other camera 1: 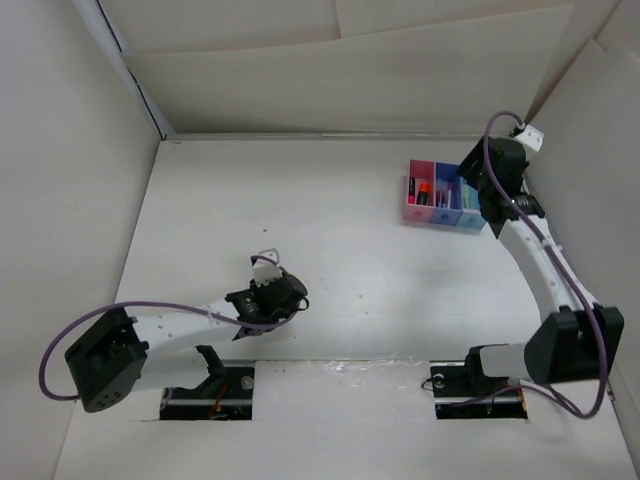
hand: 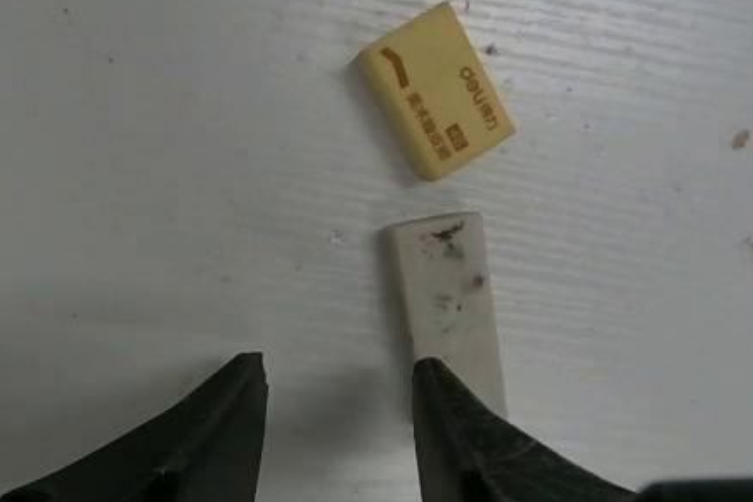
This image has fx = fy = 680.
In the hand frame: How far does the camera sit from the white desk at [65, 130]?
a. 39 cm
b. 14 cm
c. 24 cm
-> b
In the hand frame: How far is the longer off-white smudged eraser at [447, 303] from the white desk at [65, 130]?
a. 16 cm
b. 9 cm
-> b
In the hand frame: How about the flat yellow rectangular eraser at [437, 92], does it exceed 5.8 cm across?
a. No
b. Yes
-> a
